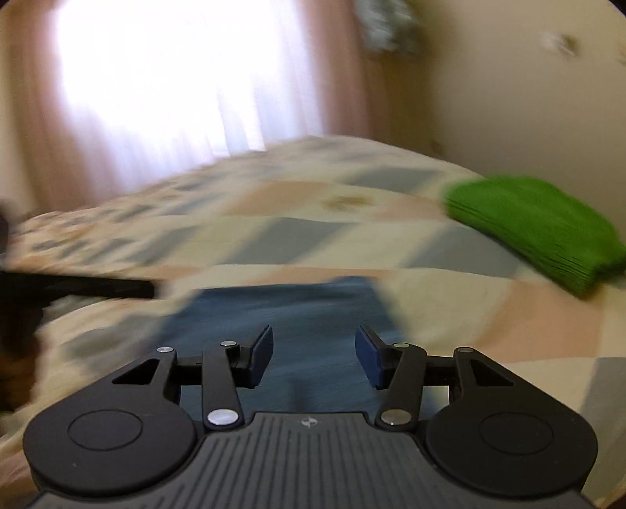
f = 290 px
How far off is the folded green knitted garment located at [536, 231] from the pink curtain located at [344, 71]? Roughly is fine.
Roughly 177 cm

The pink curtain located at [344, 71] vs the folded green knitted garment located at [536, 231]: is the first one farther from the camera? Write 1 for yes and 0 for no.
1

Need depth of point [158, 358] from the camera. Roughly is fine.
Roughly 8 cm

Answer this for the image: point [321, 121] closer to the camera than point [84, 263]? Write 1 for yes and 0 for no.
0

distance from camera to point [80, 128]? Roughly is fine.
Roughly 135 cm

Looking at this photo, what's the depth of point [256, 424]? Roughly is fine.
Roughly 5 cm

Quick one: depth of point [549, 195]? Roughly is fine.
Roughly 31 cm

Let me know the depth of point [275, 221]. Roughly is fine.
Roughly 45 cm

